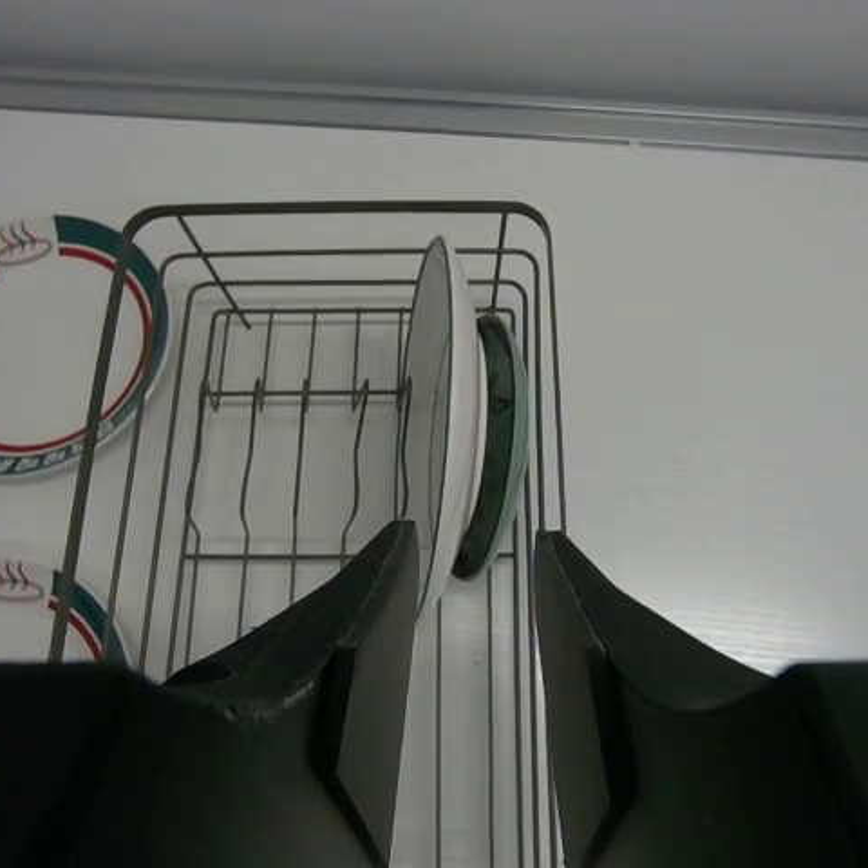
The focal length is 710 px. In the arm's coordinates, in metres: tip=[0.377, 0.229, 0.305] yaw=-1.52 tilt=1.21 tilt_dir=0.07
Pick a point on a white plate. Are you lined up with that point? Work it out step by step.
White plate: at (443, 362)
Spot straight below the gripper: (496, 652)
Offset right in the picture ≈ -0.019 m
Offset up in the picture ≈ 0.115 m
Picture right, in the arm's axes = (cos(yaw), sin(yaw)) = (cos(-1.52), sin(-1.52)) = (0.051, -0.999)
Picture up, in the arm's axes = (-sin(yaw), cos(yaw)) = (0.999, 0.051)
Move = offset right * picture right + offset up * picture up = -0.019 * (0.051, -0.999) + 0.115 * (0.999, 0.051) = (0.114, 0.025) m
New position = tip + move = (0.377, 0.229) + (0.114, 0.025) = (0.491, 0.254) m
Length of the move = sqrt(0.114^2 + 0.025^2) = 0.117 m
Lined up (within 0.02 m)? 0.117 >= 0.02, so no
